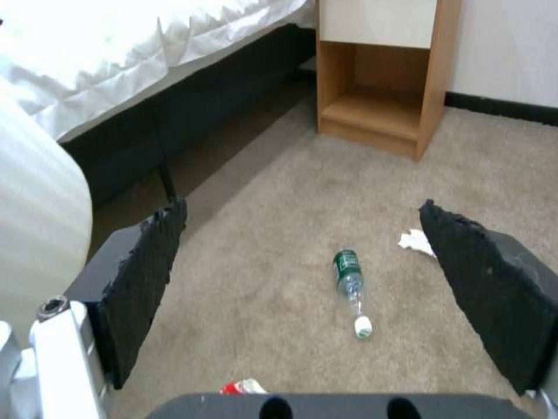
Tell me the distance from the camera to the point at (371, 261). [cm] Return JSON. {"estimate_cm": 69.4}
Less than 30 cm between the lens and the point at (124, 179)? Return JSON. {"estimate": false}
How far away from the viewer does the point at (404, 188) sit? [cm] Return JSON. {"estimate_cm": 85.8}
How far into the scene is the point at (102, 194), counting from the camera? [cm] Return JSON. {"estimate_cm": 62.7}
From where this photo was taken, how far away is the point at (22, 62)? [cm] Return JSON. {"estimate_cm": 44.2}
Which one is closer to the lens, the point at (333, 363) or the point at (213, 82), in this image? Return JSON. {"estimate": "point at (333, 363)"}
